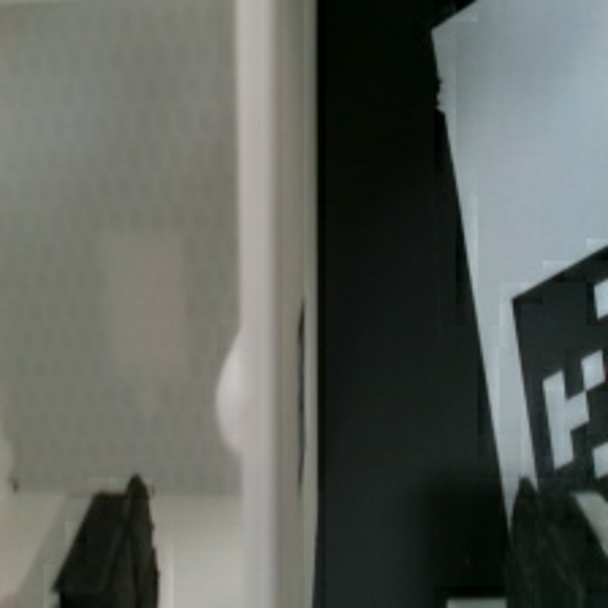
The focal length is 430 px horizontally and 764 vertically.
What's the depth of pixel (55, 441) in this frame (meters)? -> 0.150 m
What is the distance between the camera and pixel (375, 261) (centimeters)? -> 13.7 cm
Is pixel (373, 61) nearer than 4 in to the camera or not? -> no
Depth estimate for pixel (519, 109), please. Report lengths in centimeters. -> 12.8 cm
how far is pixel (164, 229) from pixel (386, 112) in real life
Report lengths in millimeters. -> 73 mm
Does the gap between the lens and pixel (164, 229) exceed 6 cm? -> yes
